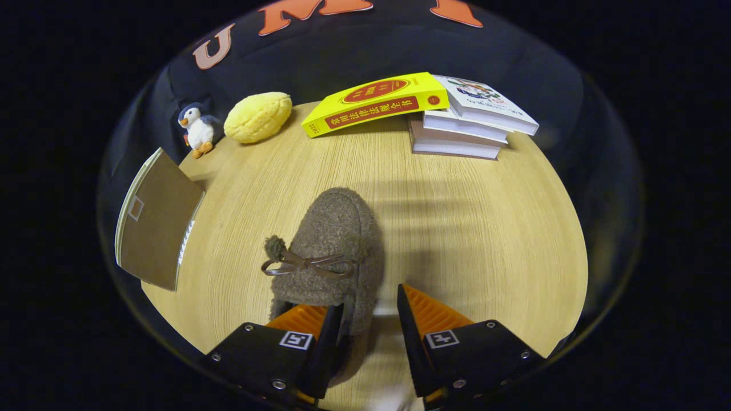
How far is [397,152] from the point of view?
28.2 centimetres

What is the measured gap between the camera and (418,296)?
0.397 ft

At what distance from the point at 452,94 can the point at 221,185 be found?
0.49 m

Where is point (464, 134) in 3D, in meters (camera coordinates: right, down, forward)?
(0.152, -0.147, 0.254)

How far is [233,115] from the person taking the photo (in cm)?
27.1

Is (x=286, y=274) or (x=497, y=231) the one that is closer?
(x=286, y=274)

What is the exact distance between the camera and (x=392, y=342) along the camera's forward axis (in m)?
0.14

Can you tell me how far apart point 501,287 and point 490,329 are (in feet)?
0.43

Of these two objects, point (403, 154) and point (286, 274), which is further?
point (403, 154)

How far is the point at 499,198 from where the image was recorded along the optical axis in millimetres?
222

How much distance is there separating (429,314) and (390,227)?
13.1 cm

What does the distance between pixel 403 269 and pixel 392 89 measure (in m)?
0.33

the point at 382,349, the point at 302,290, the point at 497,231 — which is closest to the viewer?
the point at 302,290

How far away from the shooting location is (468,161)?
0.26 meters

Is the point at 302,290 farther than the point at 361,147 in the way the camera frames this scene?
No

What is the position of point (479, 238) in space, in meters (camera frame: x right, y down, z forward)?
(0.127, 0.034, 0.193)

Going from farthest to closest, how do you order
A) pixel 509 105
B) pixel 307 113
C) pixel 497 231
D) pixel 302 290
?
pixel 307 113, pixel 509 105, pixel 497 231, pixel 302 290

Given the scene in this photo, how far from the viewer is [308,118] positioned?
31.3 cm

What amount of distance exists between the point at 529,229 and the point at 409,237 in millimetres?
177

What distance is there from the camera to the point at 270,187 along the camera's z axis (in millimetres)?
275

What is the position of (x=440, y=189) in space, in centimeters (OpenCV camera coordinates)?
(9.2, -3.6, 23.6)

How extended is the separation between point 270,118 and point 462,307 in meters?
0.49

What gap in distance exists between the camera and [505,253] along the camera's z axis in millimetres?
178
